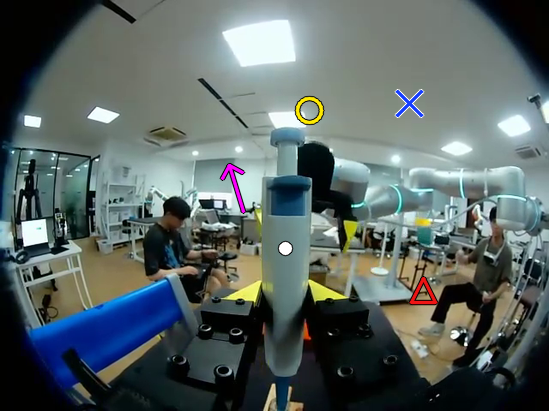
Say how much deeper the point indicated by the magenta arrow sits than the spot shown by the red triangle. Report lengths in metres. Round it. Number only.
3.5
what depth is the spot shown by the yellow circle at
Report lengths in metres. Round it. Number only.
2.5
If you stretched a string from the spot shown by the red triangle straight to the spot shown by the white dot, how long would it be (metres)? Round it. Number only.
3.1
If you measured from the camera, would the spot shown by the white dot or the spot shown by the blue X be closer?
spot shown by the white dot
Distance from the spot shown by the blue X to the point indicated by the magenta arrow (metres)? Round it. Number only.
5.1
